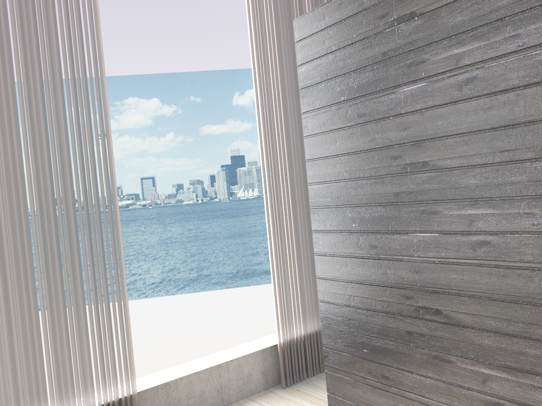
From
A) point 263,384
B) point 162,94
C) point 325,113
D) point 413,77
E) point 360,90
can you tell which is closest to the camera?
point 413,77

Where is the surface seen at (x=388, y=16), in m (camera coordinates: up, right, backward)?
(0.81, 0.51, -2.02)

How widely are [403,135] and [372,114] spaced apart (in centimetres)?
20

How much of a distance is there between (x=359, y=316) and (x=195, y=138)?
29.8 m

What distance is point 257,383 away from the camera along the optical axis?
2919 millimetres

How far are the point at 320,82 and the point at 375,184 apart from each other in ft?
2.02

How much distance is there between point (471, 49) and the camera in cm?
175

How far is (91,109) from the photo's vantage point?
99.5ft

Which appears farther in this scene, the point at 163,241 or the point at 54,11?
the point at 163,241

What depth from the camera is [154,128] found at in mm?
30882

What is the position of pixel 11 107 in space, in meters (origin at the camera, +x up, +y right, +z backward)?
(0.43, -1.15, -2.08)

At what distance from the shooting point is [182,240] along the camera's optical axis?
102ft

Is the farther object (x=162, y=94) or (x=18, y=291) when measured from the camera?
(x=162, y=94)

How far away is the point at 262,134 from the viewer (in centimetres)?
297

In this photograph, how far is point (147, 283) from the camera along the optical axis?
30.9 m

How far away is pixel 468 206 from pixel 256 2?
190 cm

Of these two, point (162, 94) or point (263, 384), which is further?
point (162, 94)

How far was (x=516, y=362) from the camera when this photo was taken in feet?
5.63

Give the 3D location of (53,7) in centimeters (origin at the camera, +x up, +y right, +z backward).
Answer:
(93, -103, -222)

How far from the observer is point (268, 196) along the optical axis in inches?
117

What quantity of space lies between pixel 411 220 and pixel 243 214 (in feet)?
97.8

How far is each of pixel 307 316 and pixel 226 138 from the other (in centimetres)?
2903

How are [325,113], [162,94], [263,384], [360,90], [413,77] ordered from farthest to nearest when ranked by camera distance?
[162,94], [263,384], [325,113], [360,90], [413,77]
